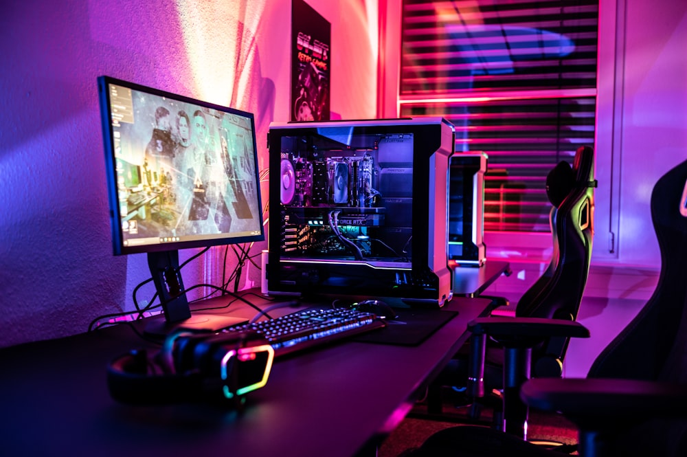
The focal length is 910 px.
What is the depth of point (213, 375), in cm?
150.3
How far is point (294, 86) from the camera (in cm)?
334.9
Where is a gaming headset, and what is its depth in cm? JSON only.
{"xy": [192, 370], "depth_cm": 150.8}
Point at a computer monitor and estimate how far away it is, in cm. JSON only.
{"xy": [178, 185], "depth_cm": 202.3}
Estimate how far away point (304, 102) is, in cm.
346.0
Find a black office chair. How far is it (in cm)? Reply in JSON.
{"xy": [533, 305], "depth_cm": 273.4}
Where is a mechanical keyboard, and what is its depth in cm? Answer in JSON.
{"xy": [310, 328], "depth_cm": 189.0}
